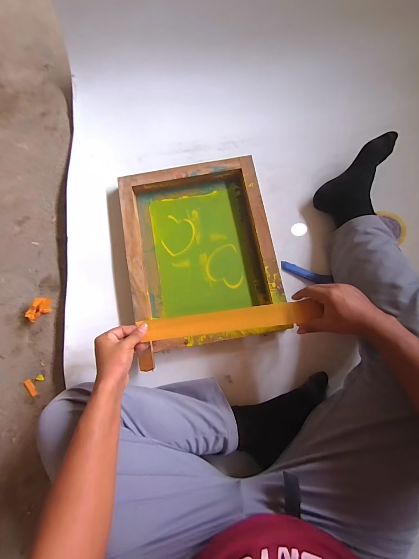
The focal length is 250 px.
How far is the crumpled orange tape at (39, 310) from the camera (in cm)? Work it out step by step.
Edge pixels: (47, 298), (31, 322)
True size: about 7.6 cm
Size in the image = sqrt((47 - 31)^2 + (322 - 298)^2) = 29 px
Distance = focal length * true size / size in the image = 250 * 7.6 / 29 = 65.5 cm
